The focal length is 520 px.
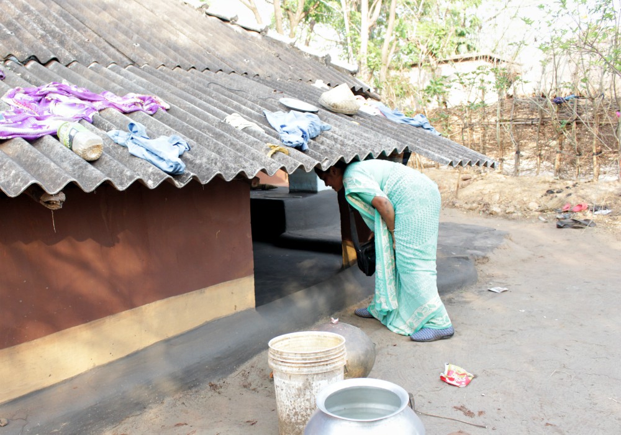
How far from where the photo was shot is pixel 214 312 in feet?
15.0

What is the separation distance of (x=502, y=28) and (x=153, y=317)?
1806 cm

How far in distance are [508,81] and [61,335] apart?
12.7 metres

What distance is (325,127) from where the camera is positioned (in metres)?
5.19

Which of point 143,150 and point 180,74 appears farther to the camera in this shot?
point 180,74

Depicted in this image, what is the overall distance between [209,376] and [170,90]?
2753 mm

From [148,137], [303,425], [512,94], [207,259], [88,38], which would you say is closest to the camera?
[303,425]

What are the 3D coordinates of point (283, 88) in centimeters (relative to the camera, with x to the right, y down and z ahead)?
(-34, -162, 655)

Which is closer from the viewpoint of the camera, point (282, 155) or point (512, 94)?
point (282, 155)

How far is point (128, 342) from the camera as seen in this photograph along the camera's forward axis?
12.9ft

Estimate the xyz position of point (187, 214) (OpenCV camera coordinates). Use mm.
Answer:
(-1012, -28, 4305)

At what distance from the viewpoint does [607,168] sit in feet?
38.4

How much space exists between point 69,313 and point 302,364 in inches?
66.4

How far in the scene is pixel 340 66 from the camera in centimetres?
895

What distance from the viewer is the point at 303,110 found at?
552 cm

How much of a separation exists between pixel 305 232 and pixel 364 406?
637 cm

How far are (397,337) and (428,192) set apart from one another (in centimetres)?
143

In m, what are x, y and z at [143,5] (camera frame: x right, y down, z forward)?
(-2.34, -2.96, 7.30)

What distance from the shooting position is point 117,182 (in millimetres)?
3059

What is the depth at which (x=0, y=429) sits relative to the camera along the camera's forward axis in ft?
10.2

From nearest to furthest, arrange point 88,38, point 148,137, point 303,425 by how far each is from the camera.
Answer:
point 303,425, point 148,137, point 88,38

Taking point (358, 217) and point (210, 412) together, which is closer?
point (210, 412)

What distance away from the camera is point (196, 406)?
3848 millimetres
